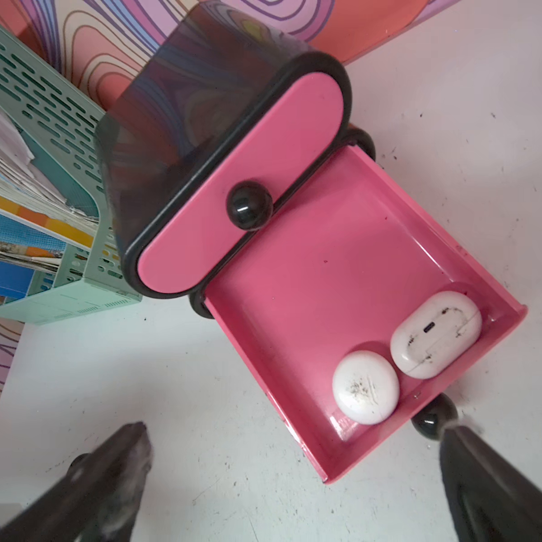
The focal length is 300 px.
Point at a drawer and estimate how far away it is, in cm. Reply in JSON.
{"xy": [304, 263], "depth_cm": 27.0}
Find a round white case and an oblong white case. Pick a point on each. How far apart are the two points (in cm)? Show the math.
Round white case: pixel (364, 386), depth ≈ 22.3 cm
Oblong white case: pixel (434, 333), depth ≈ 21.1 cm
Gap in the image plane ≈ 6.0 cm
Depth gap = 22.3 - 21.1 = 1.2 cm
Distance = sqrt(gap in the image plane^2 + depth gap^2) = sqrt(6.0^2 + 1.2^2) = 6.1 cm
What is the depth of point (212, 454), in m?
0.321
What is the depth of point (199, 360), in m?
0.375
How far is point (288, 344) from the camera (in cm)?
26.6
